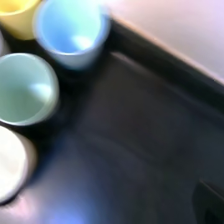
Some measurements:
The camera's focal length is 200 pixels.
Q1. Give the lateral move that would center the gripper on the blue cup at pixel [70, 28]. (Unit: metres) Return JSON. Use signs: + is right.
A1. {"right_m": -0.041}

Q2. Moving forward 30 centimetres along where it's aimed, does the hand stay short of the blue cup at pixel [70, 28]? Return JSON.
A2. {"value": false}

